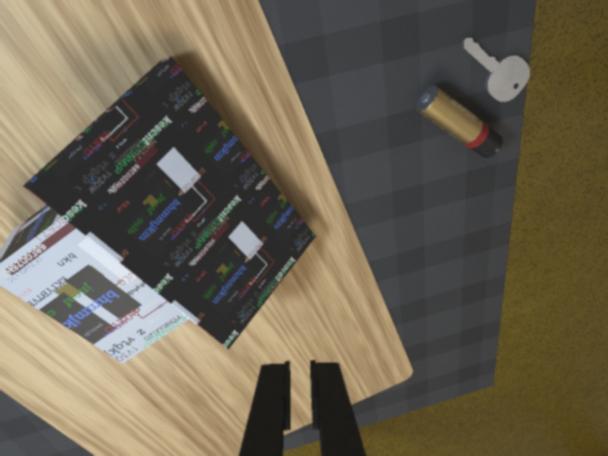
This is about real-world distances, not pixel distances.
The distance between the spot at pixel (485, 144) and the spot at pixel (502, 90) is 1.4 in.
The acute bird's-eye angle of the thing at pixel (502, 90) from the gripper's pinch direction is 35 deg.
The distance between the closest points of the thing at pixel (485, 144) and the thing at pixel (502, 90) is 0.7 in.
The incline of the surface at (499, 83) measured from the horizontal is 0 deg.
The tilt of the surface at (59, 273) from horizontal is 0 deg.
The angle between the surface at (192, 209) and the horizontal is 31 deg.
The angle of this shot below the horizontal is 55 deg.
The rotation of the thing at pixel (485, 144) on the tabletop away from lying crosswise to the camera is 34 deg.
